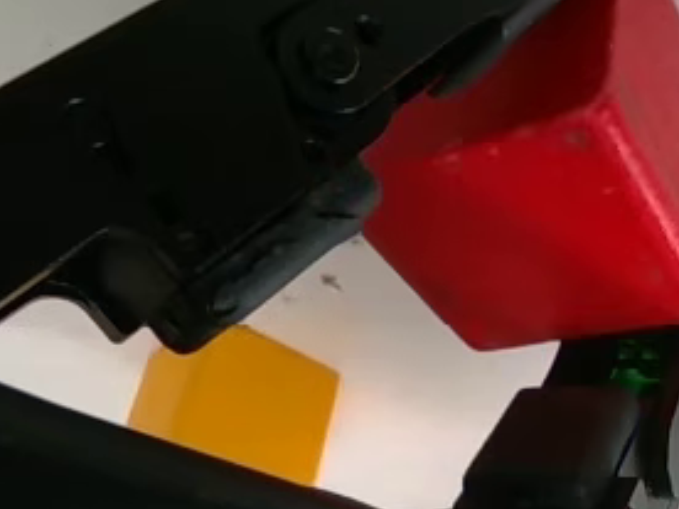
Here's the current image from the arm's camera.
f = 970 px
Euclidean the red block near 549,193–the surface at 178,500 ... 7.6 centimeters
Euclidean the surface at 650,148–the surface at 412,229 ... 3.9 centimeters
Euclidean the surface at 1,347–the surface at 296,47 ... 28.1 centimeters
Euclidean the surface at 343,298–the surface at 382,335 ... 1.8 centimeters
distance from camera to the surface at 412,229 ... 14.5 centimeters
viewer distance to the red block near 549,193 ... 12.7 centimeters
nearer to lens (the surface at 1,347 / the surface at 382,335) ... The surface at 382,335
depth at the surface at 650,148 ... 12.1 centimeters
